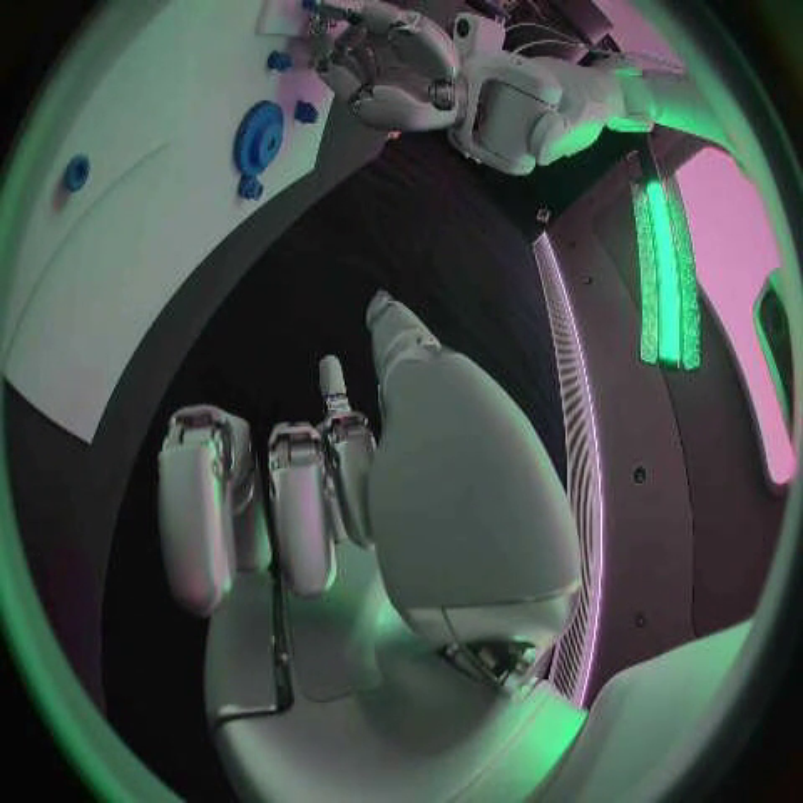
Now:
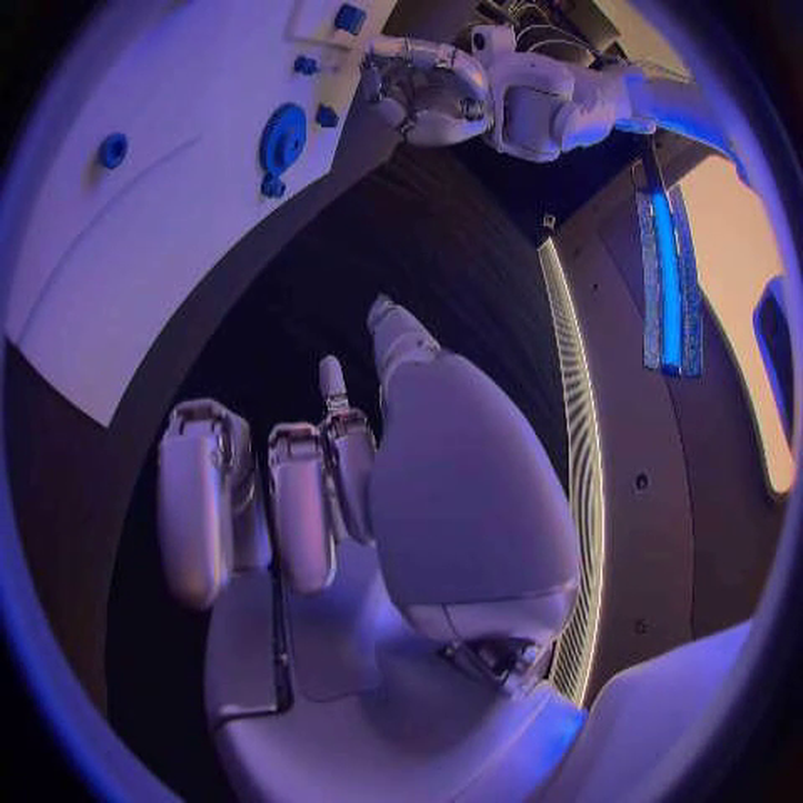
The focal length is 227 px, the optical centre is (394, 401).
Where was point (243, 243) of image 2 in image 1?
[223, 247]
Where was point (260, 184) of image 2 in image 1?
[236, 186]
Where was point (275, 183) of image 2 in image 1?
[252, 184]
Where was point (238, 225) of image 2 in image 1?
[215, 229]
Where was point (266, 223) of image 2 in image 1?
[247, 225]
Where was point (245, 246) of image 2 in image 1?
[225, 251]
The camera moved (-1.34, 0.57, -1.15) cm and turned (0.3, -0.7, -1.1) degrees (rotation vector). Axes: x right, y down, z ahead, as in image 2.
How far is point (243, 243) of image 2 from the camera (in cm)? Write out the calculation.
Same point in image 1: (223, 247)
Lens distortion: too large to triangulate
Estimated depth: about 20.5 cm
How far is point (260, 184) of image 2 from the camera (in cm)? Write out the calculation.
Same point in image 1: (236, 186)
Lens distortion: too large to triangulate
Estimated depth: about 16.4 cm
